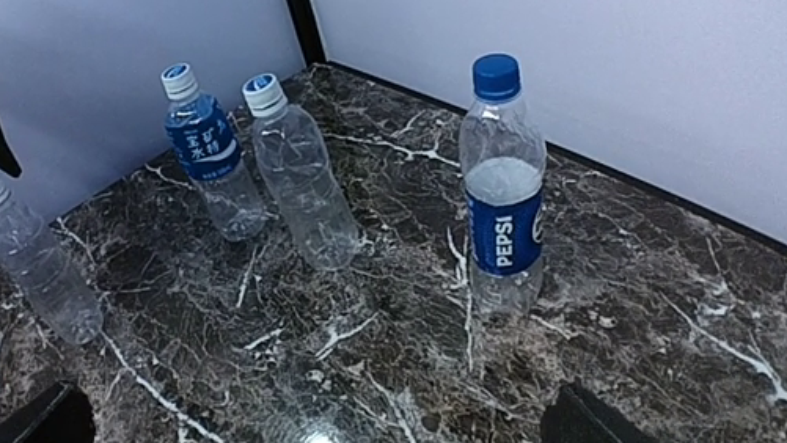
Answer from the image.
1. Ranking the objects by how close they appear to the image's bottom edge, closest first, does the white cap at (x=264, y=96) rank above the glossy blue label at (x=506, y=233)?
[a] no
[b] yes
[a] no
2. If I tell a helper to swap the white cap at (x=264, y=96) with the dark blue cap at (x=495, y=69), in which direction would they carry the dark blue cap at (x=495, y=69) across the image, right or left?
[a] left
[b] right
[a] left
3. Suppose the wrist-camera picture is spun 180 degrees. Of the glossy blue label at (x=506, y=233) or the dark blue cap at (x=495, y=69), which ends up closer to the image's top?
[a] the glossy blue label
[b] the dark blue cap
[a] the glossy blue label
4. From the camera's view, which way should the dark blue cap at (x=495, y=69) be slid if it is meant to get closer to the white cap at (x=264, y=96) sideways: left or right?
[a] right
[b] left
[b] left
